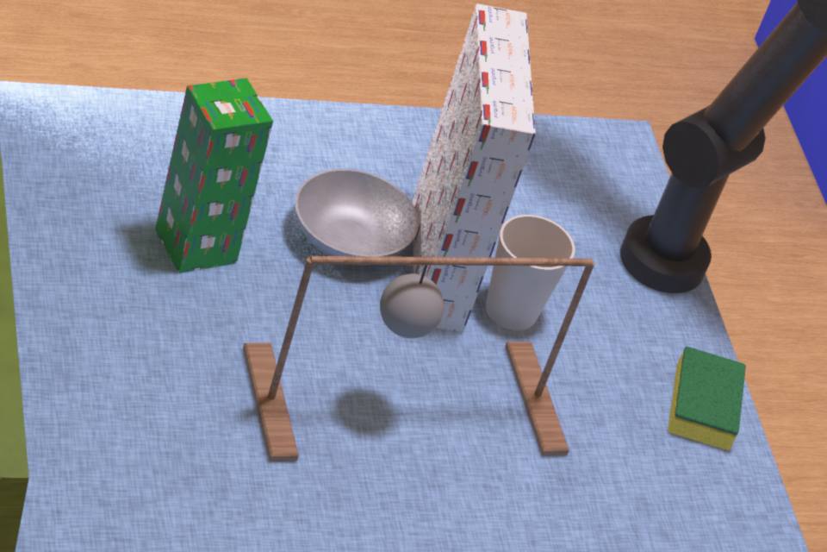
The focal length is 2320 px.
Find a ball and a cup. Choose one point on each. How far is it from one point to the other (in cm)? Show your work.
Ball: at (412, 306), depth ≈ 236.3 cm
Cup: at (525, 284), depth ≈ 256.8 cm
Offset in the image plane ≈ 12.8 cm
Depth offset = 256.8 - 236.3 = 20.5 cm
Total distance = sqrt(offset in the image plane^2 + depth offset^2) = sqrt(12.8^2 + 20.5^2) = 24.2 cm
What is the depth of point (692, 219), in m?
2.681
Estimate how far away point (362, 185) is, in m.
2.700
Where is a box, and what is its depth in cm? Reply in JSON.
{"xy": [475, 157], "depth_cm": 242.6}
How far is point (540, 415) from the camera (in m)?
2.528
